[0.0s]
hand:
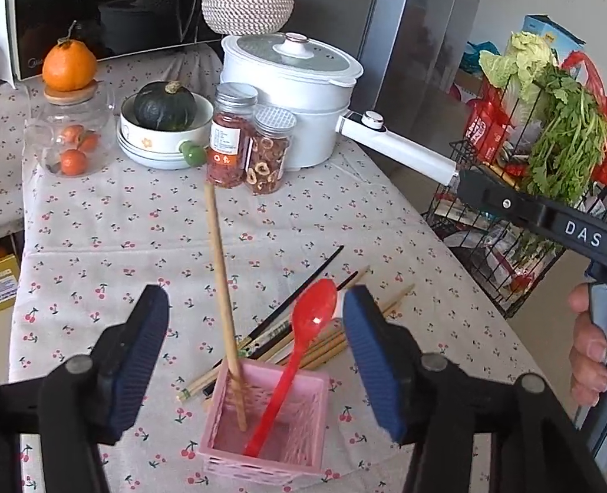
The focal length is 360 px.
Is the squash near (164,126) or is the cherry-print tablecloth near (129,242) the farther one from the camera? That would be the squash.
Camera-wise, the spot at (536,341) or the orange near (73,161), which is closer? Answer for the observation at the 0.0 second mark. The orange near (73,161) is closer.
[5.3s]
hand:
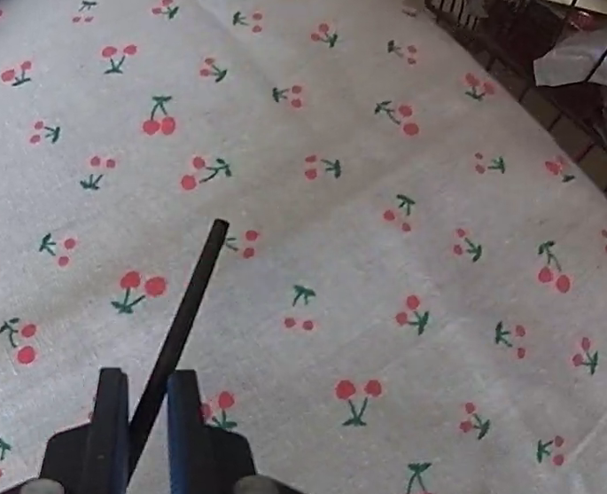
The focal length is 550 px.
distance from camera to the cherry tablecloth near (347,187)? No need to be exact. 18 centimeters.
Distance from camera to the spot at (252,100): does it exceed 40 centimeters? no
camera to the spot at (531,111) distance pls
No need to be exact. Looks like 36 centimeters.
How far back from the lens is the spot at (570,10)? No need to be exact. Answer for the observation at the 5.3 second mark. 29 centimeters, roughly.
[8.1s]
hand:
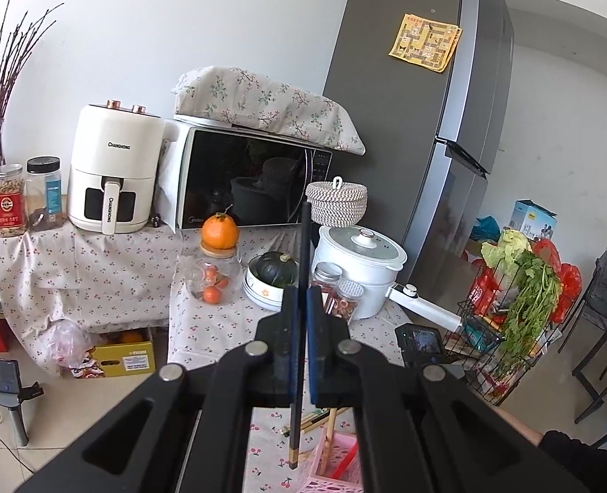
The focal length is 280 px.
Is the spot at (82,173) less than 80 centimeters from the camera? yes
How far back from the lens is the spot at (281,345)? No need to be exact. Depth: 8 centimeters.
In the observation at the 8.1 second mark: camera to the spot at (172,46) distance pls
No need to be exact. Estimated at 61 centimeters.
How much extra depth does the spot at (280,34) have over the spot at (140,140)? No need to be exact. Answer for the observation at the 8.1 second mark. Around 31 centimeters deeper.
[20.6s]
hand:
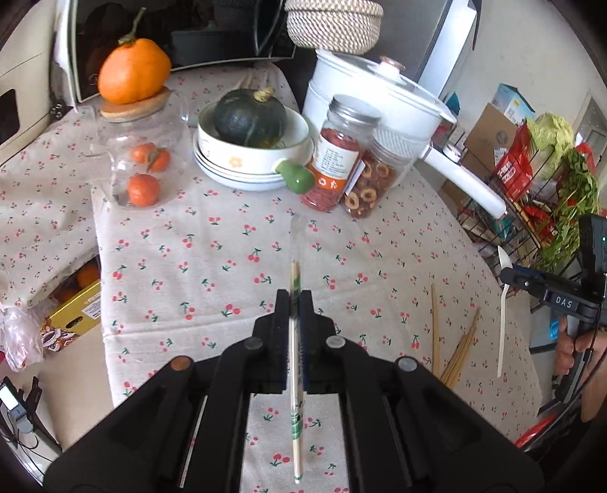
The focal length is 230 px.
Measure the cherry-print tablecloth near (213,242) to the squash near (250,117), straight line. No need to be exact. I get 15 centimeters.
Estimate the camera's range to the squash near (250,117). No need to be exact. That's 24 centimeters.
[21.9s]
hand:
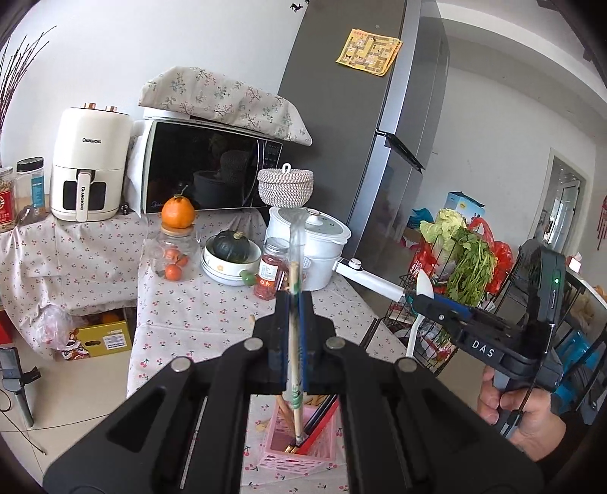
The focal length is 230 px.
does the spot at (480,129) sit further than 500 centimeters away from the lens no
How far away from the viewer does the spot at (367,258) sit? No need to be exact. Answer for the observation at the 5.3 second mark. 17 centimeters or so.
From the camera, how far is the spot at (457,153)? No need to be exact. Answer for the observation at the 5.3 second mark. Maybe 19 centimeters.
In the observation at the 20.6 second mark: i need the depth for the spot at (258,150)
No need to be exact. Around 24 centimeters.
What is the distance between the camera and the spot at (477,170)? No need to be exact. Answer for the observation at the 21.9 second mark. Roughly 210 centimeters.
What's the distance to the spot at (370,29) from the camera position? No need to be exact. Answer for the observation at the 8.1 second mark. About 80 centimeters from the camera.
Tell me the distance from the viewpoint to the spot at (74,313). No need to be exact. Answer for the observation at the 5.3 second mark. It's 16 centimeters away.
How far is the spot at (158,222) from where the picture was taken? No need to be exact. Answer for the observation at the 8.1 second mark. About 65 centimeters from the camera.
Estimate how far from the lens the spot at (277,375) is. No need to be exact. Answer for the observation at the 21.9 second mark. Depth: 7 centimeters.
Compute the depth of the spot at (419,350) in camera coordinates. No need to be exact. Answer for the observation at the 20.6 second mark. The camera is 22 centimeters from the spot at (419,350).
